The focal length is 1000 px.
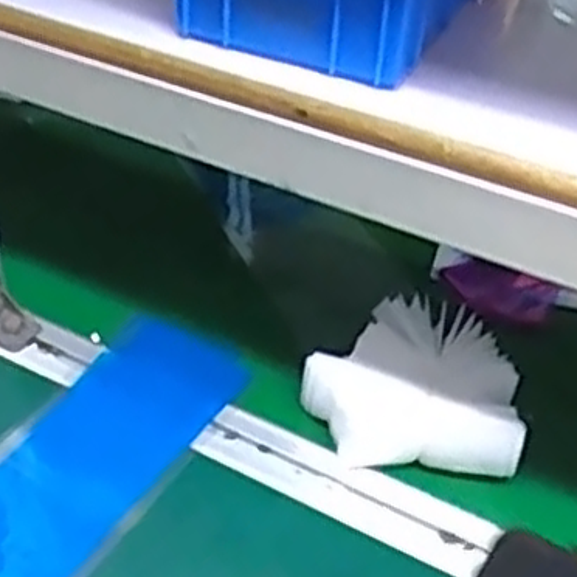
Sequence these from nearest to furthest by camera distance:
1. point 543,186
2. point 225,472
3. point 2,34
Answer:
point 543,186 → point 2,34 → point 225,472

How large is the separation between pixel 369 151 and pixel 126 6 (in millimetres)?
158

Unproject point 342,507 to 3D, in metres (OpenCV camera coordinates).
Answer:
(0.029, 0.123, 0.573)

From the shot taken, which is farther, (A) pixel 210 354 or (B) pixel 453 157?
(A) pixel 210 354

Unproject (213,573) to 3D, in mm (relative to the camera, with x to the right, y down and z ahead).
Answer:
(-41, 152, 542)

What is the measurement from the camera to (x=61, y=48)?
49.9cm

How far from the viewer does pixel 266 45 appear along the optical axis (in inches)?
18.60

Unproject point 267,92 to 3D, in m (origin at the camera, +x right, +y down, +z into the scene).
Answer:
(-0.010, -0.092, 0.461)

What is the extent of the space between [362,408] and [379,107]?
7.75 inches

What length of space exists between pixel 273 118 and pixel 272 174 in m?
0.029

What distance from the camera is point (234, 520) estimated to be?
1.818 feet

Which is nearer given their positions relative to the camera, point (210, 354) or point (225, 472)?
point (225, 472)

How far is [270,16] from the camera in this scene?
461 mm

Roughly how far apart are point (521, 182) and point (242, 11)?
0.153m

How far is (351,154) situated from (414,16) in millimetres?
67

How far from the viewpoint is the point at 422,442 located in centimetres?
57.5

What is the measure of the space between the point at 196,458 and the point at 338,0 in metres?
0.272

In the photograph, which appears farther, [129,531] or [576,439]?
[576,439]

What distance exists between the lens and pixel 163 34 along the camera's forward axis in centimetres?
48.5

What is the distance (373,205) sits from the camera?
17.96 inches

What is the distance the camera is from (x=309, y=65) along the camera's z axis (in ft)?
1.529

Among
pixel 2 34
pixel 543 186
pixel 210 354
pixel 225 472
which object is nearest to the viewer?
pixel 543 186

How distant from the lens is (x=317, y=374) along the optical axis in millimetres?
585
